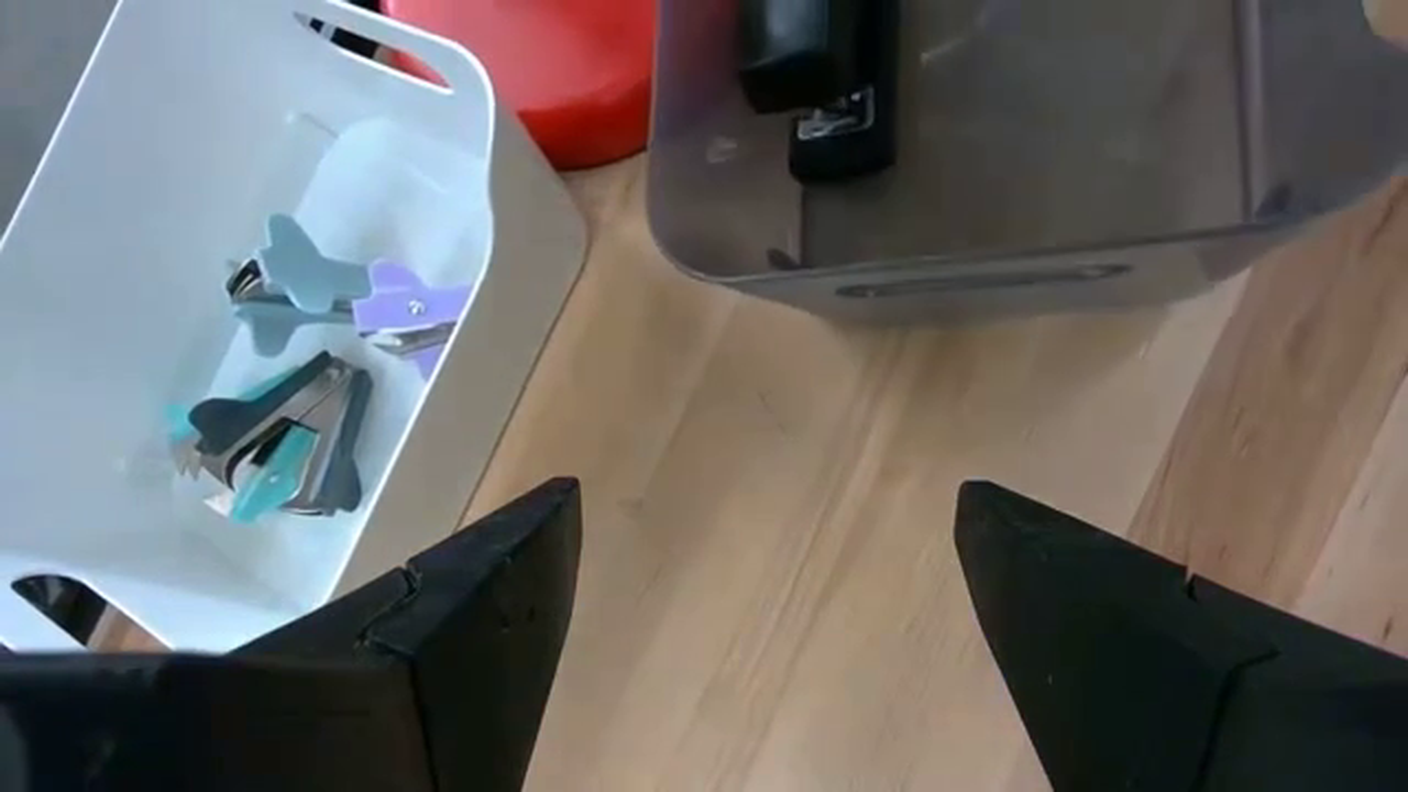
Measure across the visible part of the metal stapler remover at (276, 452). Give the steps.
Physical size ≈ 4.4 cm
Opposite edges: (271, 381), (281, 508)
Size in the image = √((281 - 271)² + (508 - 381)²) = 127 px
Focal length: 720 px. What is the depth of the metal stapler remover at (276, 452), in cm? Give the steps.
Distance = focal length · physical size / size in the image = 720 · 4.4 / 127 = 24.9 cm
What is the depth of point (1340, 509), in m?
0.192
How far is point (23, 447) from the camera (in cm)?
22.7
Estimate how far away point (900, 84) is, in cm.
23.4
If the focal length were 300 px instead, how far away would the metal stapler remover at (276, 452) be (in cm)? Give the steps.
Distance = focal length · physical size / size in the image = 300 · 4.4 / 127 = 10.4 cm
